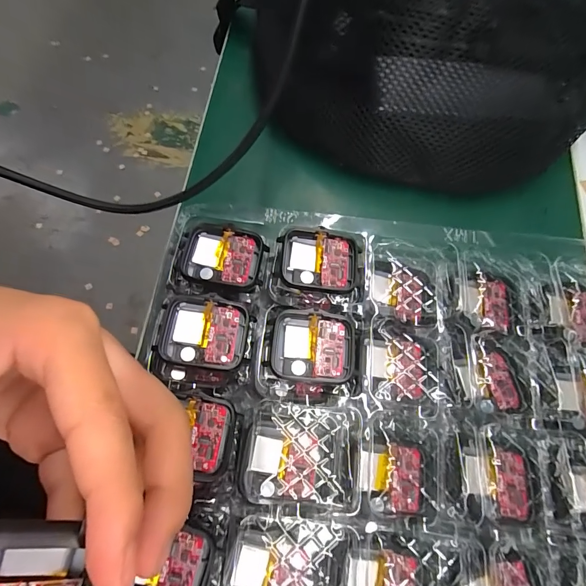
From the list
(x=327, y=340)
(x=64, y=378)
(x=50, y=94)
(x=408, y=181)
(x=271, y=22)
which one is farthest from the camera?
(x=50, y=94)

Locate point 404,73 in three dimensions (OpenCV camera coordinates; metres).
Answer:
(0.067, -0.132, 0.220)

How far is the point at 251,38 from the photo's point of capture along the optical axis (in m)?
0.313

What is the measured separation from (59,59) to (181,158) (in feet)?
1.705

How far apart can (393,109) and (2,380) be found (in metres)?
0.250

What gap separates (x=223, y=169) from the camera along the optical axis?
0.202 m

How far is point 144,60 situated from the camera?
110.1 centimetres

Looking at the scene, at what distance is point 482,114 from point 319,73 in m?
0.109

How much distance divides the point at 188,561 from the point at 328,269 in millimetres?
151

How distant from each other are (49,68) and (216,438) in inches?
55.81

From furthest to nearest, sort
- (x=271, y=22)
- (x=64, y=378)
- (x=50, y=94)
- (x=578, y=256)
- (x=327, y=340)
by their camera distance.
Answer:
(x=50, y=94) > (x=271, y=22) > (x=578, y=256) > (x=327, y=340) > (x=64, y=378)

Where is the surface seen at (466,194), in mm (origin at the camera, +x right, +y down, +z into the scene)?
(130, -74, 275)

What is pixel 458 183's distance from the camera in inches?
10.52

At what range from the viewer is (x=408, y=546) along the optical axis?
165 mm

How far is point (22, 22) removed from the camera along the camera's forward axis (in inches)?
47.29

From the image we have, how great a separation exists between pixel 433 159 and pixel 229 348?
18.7 centimetres

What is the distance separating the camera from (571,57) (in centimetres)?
24.4

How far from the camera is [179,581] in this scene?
153mm

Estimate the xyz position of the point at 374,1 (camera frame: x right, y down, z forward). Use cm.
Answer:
(4.8, -17.3, 21.7)

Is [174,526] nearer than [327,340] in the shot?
Yes

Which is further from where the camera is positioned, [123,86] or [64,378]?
[123,86]

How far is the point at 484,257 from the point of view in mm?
220

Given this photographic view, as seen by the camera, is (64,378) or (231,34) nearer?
(64,378)
